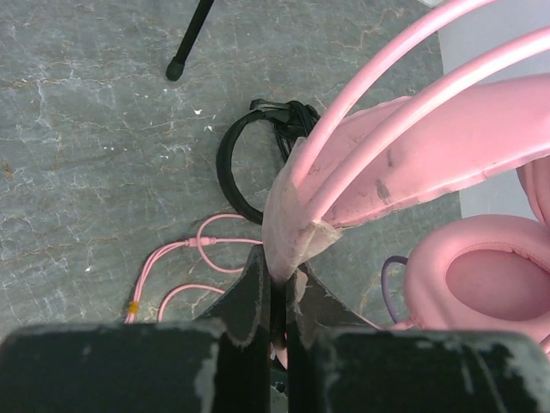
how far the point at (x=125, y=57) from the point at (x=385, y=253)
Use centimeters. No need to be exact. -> I get 49cm.
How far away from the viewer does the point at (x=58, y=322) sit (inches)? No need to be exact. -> It's about 14in away.
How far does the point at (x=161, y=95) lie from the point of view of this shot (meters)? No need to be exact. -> Looks like 0.45m.
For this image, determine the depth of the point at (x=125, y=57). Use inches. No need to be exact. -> Roughly 17in from the viewpoint.
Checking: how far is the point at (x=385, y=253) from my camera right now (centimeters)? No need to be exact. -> Depth: 64cm.
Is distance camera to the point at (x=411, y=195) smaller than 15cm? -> yes
